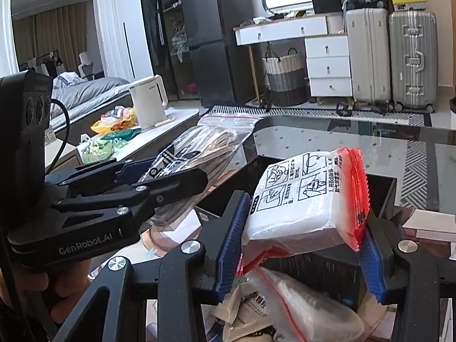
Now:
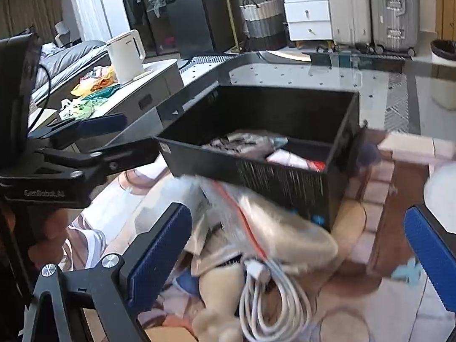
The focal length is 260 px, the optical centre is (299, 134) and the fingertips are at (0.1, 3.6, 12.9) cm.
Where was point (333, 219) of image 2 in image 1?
[361, 299]
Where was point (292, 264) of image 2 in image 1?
out of view
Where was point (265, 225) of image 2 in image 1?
[305, 310]
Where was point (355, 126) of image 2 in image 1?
[390, 213]
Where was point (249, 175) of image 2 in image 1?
[287, 260]
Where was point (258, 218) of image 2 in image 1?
[295, 302]
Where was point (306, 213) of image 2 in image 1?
[337, 296]
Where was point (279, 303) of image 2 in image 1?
out of view
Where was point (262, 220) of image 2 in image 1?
[298, 304]
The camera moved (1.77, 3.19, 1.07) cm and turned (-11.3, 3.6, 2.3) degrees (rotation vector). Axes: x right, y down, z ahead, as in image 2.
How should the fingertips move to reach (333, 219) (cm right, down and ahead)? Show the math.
In image 1: (361, 299)
Lens distortion: too large to triangulate
Estimated depth ~ 21.2 cm
Right of the camera ~ 2.9 cm
Down from the camera ~ 7.2 cm
From the fingertips = (right, down, depth) - fingertips = (2.9, 7.2, 21.2) - (0.1, 3.6, 12.9) = (2.8, 3.6, 8.3) cm
Would closing now pinch that exact spot? no
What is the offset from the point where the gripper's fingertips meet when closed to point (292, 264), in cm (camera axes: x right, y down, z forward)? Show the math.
In image 1: out of view, so can't triangulate
Estimated depth ~ 14.3 cm
Right of the camera ~ -0.4 cm
Down from the camera ~ 7.8 cm
From the fingertips = (right, down, depth) - fingertips = (-0.4, 7.8, 14.3) - (0.1, 3.6, 12.9) = (-0.5, 4.2, 1.4) cm
Would closing now pinch that exact spot? no
